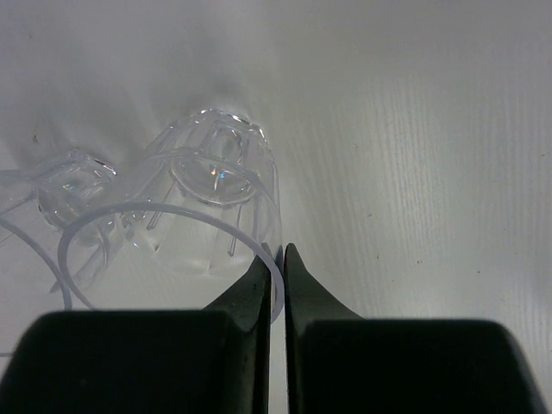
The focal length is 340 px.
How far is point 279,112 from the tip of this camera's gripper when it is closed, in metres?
0.09

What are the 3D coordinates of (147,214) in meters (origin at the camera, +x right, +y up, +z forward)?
(-0.088, -0.004, 0.222)

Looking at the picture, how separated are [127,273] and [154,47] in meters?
0.16

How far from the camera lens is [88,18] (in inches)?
6.88

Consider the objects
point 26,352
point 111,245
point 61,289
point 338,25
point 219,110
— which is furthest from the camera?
point 61,289

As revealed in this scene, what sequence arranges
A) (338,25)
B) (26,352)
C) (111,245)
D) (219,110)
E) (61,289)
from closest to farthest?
(26,352) < (338,25) < (219,110) < (111,245) < (61,289)

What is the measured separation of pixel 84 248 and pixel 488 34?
0.911 feet

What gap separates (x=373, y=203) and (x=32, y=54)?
21.4 centimetres

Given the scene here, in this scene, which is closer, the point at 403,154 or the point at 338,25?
the point at 338,25

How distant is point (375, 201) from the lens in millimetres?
215

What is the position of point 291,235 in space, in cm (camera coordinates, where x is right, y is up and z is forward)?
(0.7, -1.8, 22.9)

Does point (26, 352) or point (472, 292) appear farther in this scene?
point (472, 292)

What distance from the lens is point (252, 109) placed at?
0.19 metres

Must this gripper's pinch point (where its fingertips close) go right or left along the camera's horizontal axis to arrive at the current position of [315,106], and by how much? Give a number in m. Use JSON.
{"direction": "right", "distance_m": 0.021}

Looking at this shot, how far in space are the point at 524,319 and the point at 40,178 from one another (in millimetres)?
358

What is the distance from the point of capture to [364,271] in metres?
0.24

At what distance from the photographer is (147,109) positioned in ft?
0.64

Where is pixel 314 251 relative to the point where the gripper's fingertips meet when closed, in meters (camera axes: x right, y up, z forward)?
(0.025, -0.011, 0.085)

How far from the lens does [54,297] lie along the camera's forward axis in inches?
10.19

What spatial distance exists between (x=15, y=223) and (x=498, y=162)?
31.3 centimetres

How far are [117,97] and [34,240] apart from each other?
0.12 metres

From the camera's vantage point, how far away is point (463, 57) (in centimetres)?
17.7

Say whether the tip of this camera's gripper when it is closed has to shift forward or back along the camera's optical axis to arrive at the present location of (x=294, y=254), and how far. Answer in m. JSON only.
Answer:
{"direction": "back", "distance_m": 0.019}

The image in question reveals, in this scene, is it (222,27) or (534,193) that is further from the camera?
(534,193)

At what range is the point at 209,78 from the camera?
18.6cm

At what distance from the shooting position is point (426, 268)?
23.7 centimetres

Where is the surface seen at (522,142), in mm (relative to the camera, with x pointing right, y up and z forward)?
(141, 38, 196)
